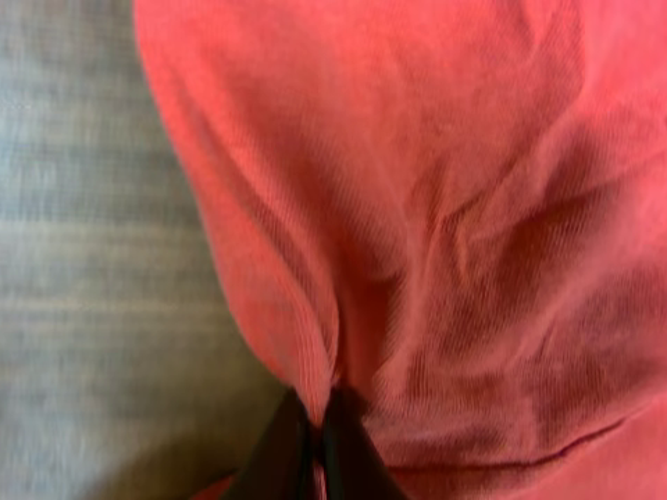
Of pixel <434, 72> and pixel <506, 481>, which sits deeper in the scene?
Pixel <506, 481>.
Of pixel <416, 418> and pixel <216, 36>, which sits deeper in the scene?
Pixel <416, 418>.
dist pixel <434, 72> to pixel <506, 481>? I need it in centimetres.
9.9 centimetres.
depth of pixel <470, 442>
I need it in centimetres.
10.9 centimetres.
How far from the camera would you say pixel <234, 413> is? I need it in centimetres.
9.6 centimetres.
